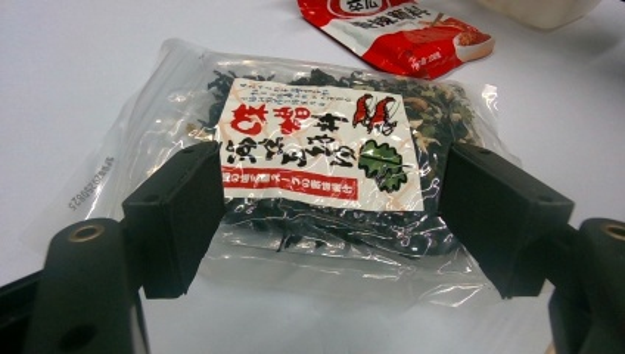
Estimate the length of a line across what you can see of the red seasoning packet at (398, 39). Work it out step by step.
Physical size: about 15.7 cm
Edge pixels: (335, 39), (493, 39)
Size in pixels = 493 - 335 = 158 px
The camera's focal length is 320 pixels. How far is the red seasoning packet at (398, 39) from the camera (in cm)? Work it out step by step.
Depth = focal length * physical size / size in pixels = 320 * 15.7 / 158 = 31.8 cm
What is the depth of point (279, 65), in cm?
25.3
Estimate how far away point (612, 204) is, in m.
0.223
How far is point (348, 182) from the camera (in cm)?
17.8
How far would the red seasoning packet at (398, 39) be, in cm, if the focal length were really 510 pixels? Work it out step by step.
Depth = focal length * physical size / size in pixels = 510 * 15.7 / 158 = 50.7 cm
